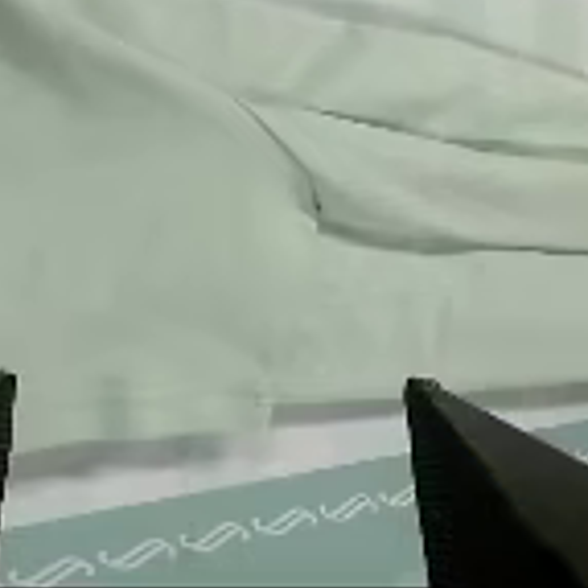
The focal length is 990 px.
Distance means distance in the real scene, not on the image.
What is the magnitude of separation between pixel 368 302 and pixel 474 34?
158 millimetres

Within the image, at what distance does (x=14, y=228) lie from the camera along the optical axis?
349mm

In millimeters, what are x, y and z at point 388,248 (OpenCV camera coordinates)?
(43, -21, 460)

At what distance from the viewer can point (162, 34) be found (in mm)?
391

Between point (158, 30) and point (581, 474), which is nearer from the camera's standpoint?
point (581, 474)

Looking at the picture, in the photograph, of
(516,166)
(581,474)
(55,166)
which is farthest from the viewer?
(516,166)

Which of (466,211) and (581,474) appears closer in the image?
(581,474)

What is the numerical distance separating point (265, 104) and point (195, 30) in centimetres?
4.4

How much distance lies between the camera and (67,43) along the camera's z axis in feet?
1.197

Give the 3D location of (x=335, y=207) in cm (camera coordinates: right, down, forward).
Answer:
(1.8, -3.9, 44.1)

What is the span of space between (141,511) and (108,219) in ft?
0.367

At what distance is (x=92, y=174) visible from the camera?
1.211ft

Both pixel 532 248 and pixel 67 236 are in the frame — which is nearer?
pixel 67 236

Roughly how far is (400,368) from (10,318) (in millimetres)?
190

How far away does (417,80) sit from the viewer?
478 mm

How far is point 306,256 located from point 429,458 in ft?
1.048

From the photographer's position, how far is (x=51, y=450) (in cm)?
35.4

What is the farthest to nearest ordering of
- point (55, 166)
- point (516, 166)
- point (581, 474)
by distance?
point (516, 166) > point (55, 166) > point (581, 474)

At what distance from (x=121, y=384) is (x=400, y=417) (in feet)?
0.475

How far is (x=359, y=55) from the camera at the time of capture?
0.456 metres

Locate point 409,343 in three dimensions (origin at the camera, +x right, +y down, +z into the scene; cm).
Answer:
(5.3, 2.3, 46.4)

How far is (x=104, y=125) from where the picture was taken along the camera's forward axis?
0.374 meters

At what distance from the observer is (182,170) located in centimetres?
39.4
